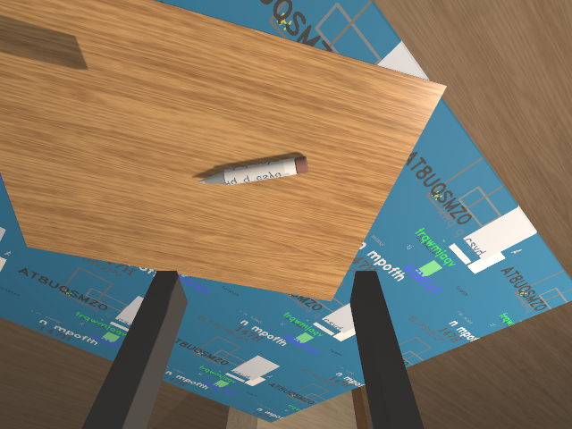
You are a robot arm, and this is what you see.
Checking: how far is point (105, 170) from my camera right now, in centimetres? around 31.5 centimetres
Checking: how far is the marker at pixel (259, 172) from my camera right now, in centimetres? around 29.5 centimetres
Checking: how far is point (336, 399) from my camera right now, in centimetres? around 199.4 centimetres
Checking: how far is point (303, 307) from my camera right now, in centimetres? around 45.0 centimetres
